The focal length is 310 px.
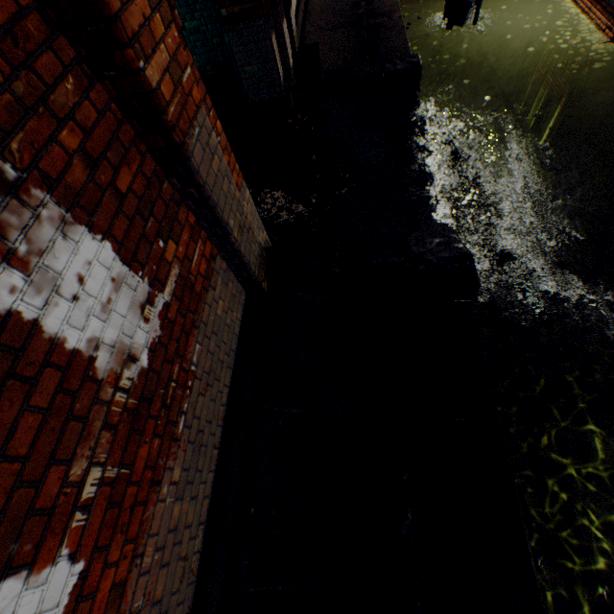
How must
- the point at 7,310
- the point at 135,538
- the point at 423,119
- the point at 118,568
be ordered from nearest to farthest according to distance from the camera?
1. the point at 7,310
2. the point at 118,568
3. the point at 135,538
4. the point at 423,119

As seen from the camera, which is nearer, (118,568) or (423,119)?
(118,568)

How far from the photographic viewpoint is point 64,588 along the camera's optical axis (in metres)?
1.16

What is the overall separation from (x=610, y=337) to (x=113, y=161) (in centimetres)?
1095

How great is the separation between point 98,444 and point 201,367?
895 mm

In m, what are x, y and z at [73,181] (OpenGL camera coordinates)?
(-0.97, 0.52, -1.27)

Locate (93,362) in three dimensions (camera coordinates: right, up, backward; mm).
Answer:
(-922, -238, -1326)

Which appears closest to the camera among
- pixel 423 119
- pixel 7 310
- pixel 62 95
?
pixel 7 310

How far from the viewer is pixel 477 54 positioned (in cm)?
1384

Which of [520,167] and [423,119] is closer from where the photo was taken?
[423,119]

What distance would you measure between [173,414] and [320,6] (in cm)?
969

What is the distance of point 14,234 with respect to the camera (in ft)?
3.43

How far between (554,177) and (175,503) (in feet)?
42.2

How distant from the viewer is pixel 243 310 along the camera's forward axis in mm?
2992

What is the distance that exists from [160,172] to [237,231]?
0.73 m

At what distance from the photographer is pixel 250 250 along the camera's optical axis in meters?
2.75

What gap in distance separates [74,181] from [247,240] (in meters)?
1.46

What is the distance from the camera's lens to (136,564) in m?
1.52

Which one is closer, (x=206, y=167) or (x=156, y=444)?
(x=156, y=444)

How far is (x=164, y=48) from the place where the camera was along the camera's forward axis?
153 centimetres

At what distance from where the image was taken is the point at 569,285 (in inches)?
345

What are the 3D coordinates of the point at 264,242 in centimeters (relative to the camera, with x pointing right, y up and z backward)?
(-48, 72, -342)

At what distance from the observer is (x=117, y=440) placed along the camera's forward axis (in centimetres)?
143
